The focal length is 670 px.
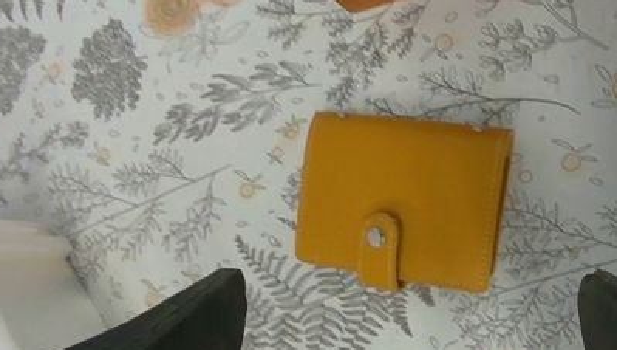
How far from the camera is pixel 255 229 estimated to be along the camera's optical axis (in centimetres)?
37.6

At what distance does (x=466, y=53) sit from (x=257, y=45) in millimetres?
123

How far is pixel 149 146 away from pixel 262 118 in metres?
0.079

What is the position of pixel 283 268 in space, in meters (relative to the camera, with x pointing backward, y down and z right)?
(-0.365, 0.050, -0.012)

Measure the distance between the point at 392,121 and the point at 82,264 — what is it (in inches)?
8.68

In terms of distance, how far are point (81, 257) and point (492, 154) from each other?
266 mm

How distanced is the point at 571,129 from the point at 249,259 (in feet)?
0.606

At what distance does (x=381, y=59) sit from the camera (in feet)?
1.156

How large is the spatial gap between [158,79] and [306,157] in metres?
0.125

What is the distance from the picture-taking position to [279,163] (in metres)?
0.374

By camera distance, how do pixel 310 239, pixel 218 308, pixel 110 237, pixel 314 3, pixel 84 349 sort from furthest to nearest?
pixel 110 237 → pixel 314 3 → pixel 310 239 → pixel 218 308 → pixel 84 349

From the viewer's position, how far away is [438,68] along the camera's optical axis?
13.23 inches

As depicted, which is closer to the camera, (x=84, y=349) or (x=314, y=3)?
(x=84, y=349)

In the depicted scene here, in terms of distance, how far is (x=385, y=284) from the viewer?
31.7 cm

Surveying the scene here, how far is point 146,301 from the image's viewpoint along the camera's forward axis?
0.406 meters

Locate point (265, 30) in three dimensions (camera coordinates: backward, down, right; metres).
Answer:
(-0.389, -0.081, -0.023)

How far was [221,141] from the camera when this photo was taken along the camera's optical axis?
0.394m

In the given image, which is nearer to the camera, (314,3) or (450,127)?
(450,127)

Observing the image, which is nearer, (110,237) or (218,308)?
(218,308)

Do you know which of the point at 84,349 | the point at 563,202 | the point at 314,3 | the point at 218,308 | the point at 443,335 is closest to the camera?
the point at 84,349

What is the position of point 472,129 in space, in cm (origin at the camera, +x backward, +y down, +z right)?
(-31.0, -2.2, 7.8)

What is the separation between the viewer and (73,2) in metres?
0.463

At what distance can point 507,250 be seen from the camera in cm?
30.8
